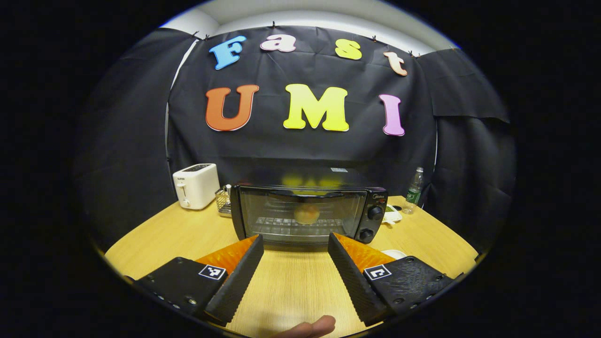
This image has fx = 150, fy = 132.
- the spot at (x=317, y=58) z-depth: 56.9 cm
- the spot at (x=409, y=232) z-depth: 31.2 cm
- range to the spot at (x=397, y=108): 63.0 cm
- proximity winner the spot at (x=195, y=244) vs the spot at (x=281, y=107): The spot at (x=195, y=244)
- depth reading for the spot at (x=250, y=190): 24.3 cm
- the spot at (x=227, y=177) observed depth: 67.2 cm
